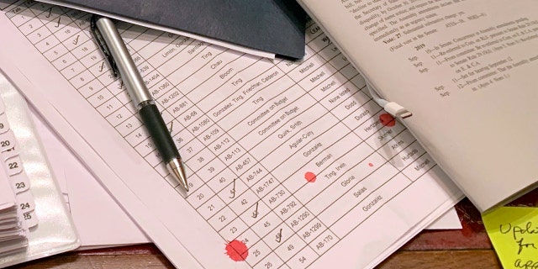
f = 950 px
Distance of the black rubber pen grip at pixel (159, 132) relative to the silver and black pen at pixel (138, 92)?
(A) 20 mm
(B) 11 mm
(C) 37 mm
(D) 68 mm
C
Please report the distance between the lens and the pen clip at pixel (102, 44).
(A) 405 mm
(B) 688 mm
B
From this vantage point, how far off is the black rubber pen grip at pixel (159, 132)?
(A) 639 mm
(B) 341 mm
A
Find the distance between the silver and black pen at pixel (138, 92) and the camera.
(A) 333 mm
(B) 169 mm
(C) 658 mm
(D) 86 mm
C
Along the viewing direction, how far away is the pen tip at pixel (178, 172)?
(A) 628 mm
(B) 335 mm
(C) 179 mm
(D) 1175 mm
A
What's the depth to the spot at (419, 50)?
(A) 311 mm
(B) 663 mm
B
